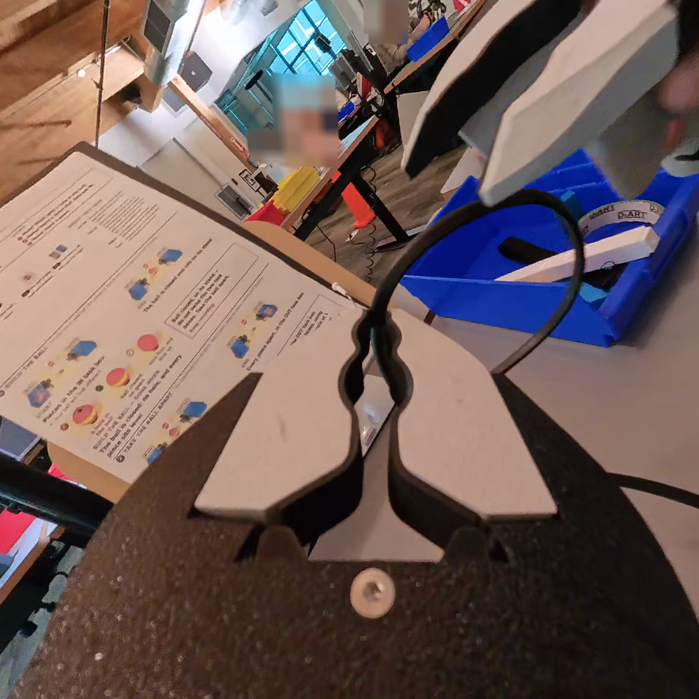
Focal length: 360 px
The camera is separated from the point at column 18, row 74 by 419.9 cm.
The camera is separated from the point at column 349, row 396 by 9.9 cm.
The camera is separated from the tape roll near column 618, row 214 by 39.5 cm.
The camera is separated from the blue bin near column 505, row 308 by 38.4 cm.
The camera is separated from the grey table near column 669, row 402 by 26.9 cm.
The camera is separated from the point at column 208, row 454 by 7.6 cm.
